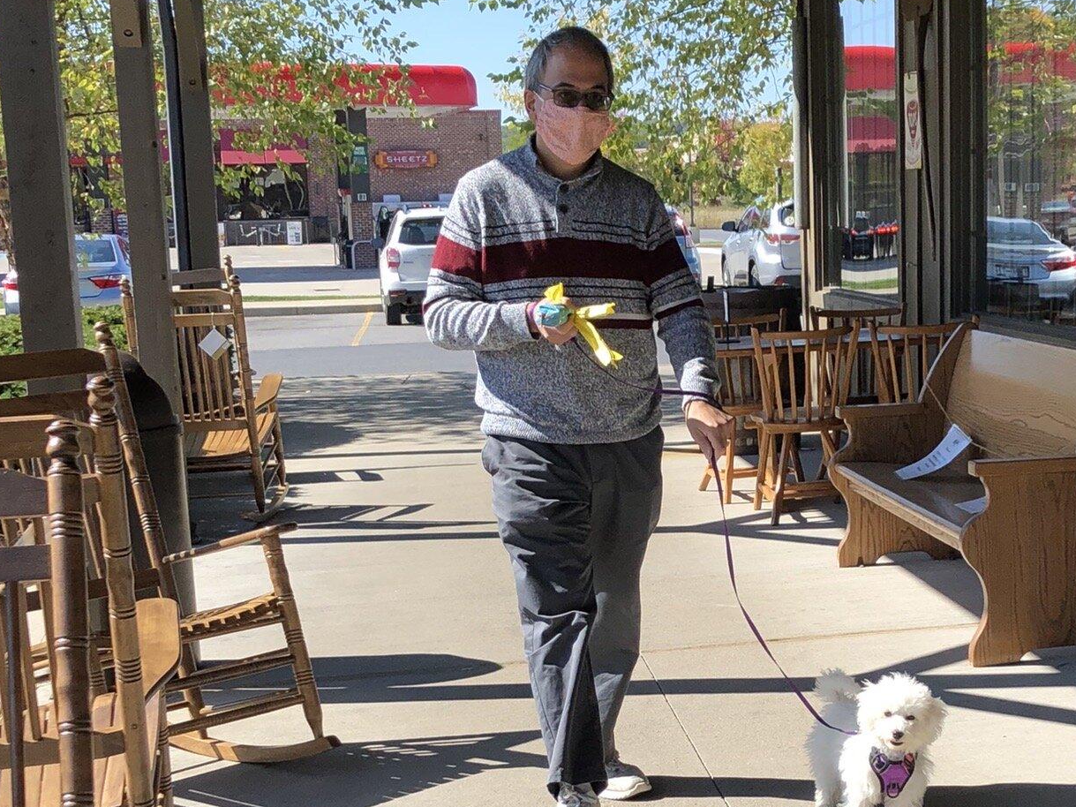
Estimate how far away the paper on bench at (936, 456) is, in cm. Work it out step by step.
Opposite edges: (898, 478), (960, 427)
Physical span ≈ 31.5 cm
Span in pixels = √((960 - 898)² + (478 - 427)²) = 80 px
Focal length ≈ 1460 px
Depth = focal length · physical span / span in pixels = 1460 · 31.5 / 80 = 574.9 cm
